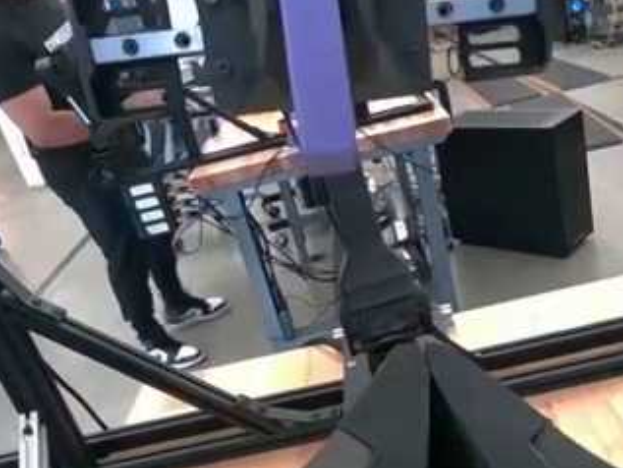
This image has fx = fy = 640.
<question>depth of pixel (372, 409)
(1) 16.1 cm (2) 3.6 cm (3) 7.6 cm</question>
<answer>3</answer>
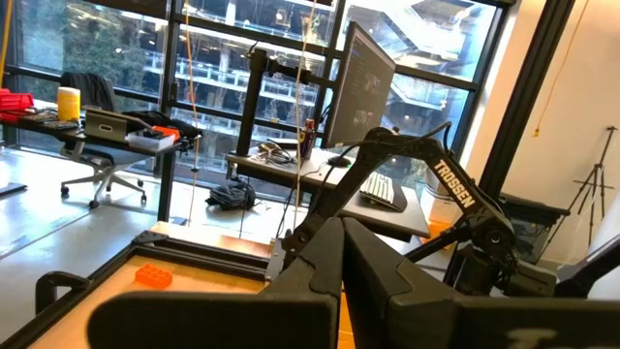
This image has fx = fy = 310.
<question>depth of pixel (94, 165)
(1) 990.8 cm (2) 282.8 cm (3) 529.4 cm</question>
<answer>2</answer>
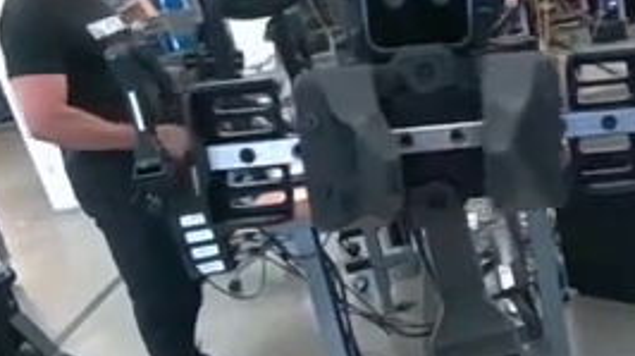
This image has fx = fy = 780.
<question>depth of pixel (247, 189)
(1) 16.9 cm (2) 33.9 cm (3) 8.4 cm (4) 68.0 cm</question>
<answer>2</answer>
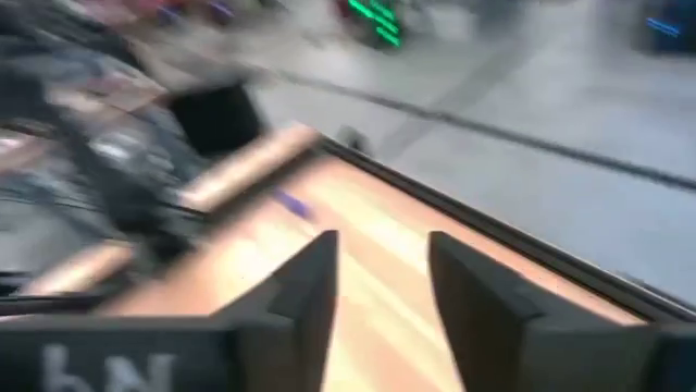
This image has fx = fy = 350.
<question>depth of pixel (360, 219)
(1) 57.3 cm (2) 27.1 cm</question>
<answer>1</answer>
